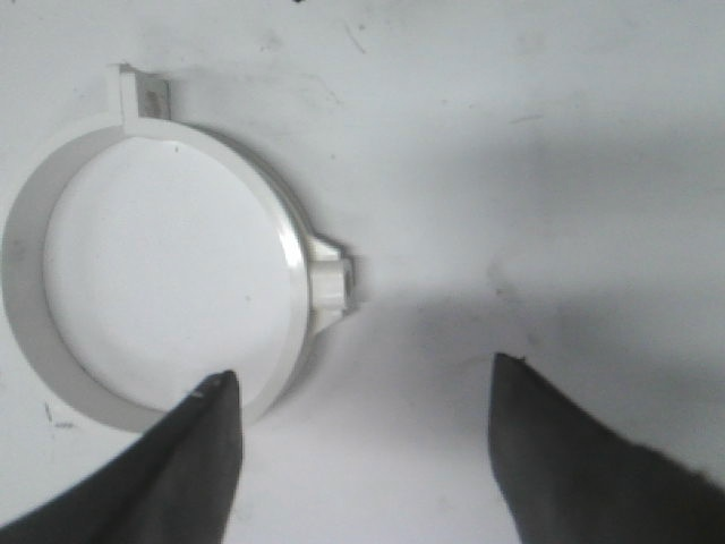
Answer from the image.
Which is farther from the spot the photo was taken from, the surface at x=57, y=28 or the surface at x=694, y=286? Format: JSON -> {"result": "surface at x=57, y=28"}
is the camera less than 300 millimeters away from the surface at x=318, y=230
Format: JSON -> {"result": true}
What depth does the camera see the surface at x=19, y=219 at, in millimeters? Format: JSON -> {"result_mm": 203}
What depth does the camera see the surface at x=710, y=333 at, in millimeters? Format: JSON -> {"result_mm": 177}
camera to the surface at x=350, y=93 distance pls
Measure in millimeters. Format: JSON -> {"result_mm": 190}
